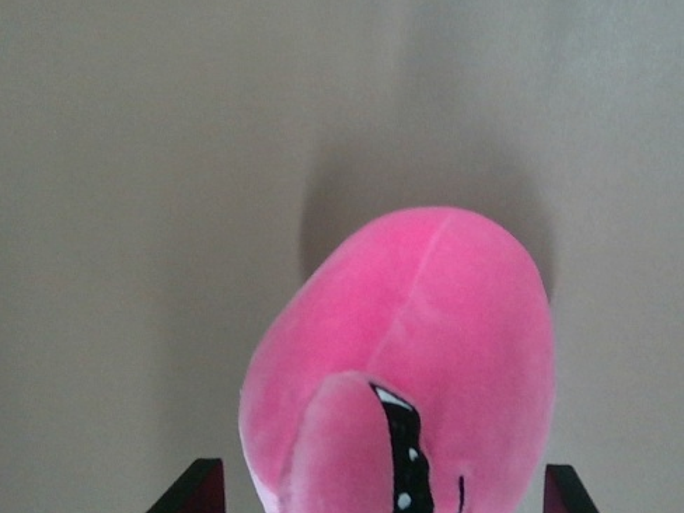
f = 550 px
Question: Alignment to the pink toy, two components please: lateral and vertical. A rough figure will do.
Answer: 4 mm to the right, then 30 mm up

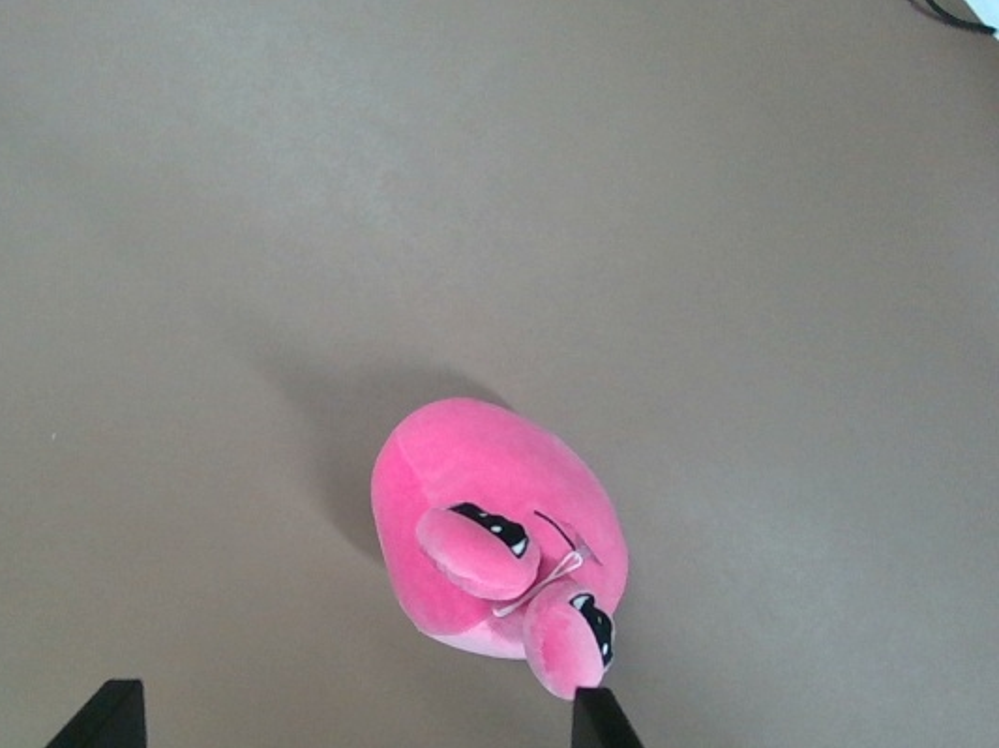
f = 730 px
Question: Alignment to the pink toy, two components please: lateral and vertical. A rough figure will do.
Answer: 57 mm to the right, then 0 mm up

